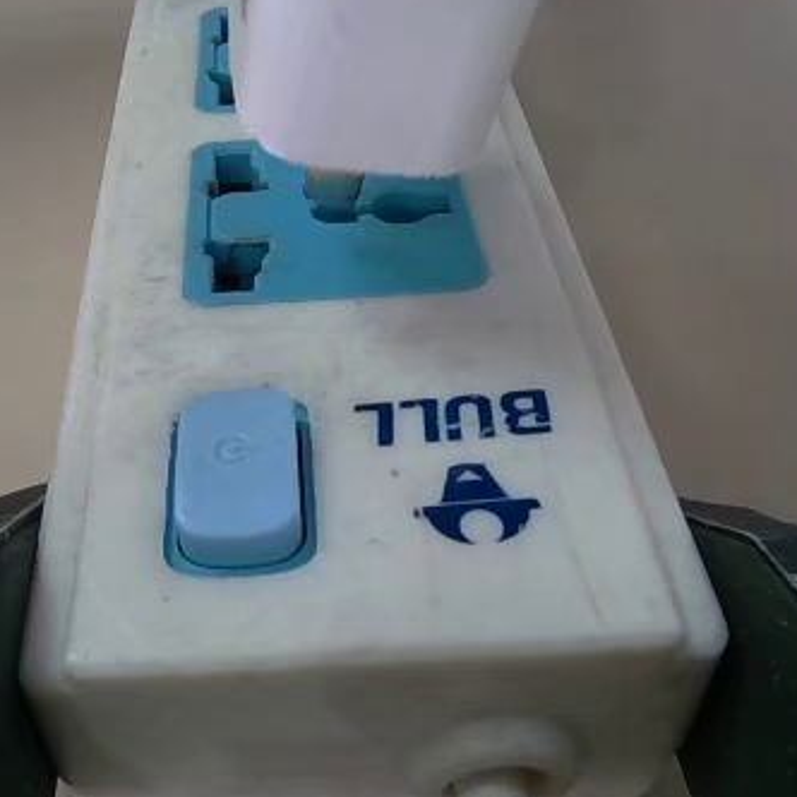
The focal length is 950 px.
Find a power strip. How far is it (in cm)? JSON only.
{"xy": [370, 560], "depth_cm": 7.5}
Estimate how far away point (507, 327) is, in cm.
9.2
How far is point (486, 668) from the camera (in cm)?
7.0
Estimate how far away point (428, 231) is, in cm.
10.2
